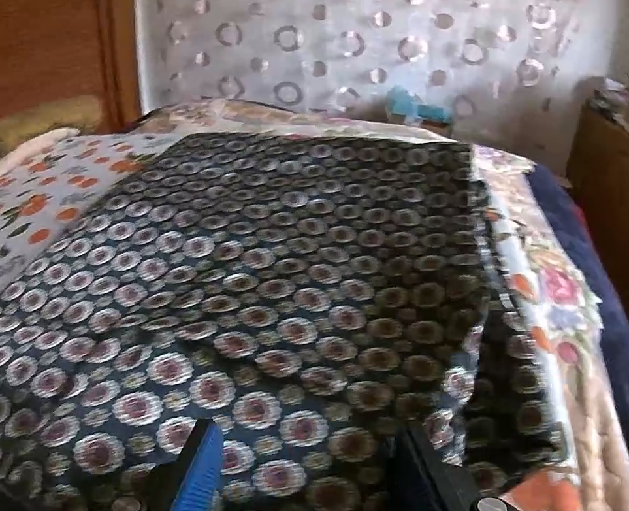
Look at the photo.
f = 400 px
Question: Depth estimate for point 548,158, please. In mm, please.
Answer: about 1891 millimetres

Question: Point 515,12 — depth (mm)?
Answer: about 1517 millimetres

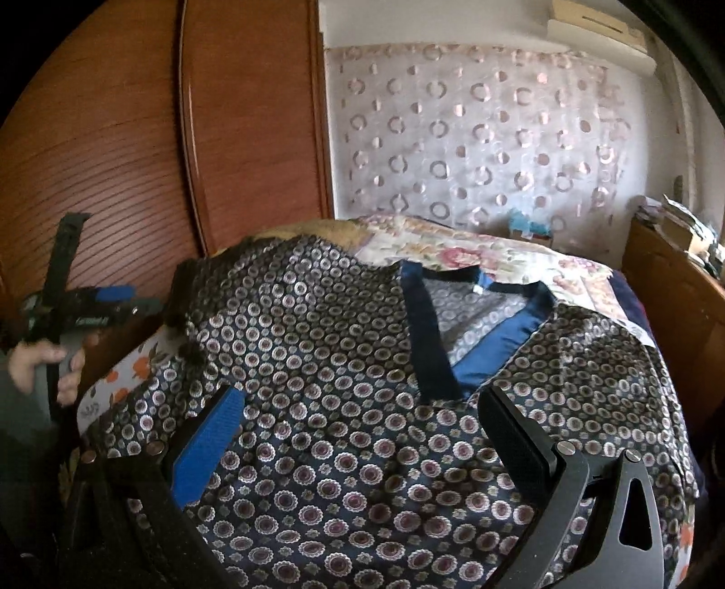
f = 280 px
Question: Depth estimate for point 166,127, please. In mm, please.
Answer: about 518 millimetres

Question: Point 522,194 — depth (mm)?
Answer: about 1592 millimetres

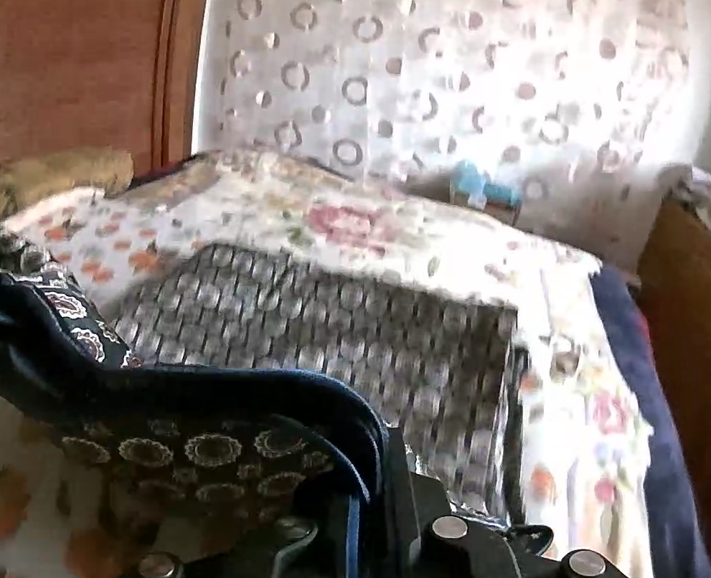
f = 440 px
Question: Depth estimate for point 600,250, please. In mm, please.
Answer: about 1939 millimetres

Question: Point 114,241 — depth (mm)?
Answer: about 422 millimetres

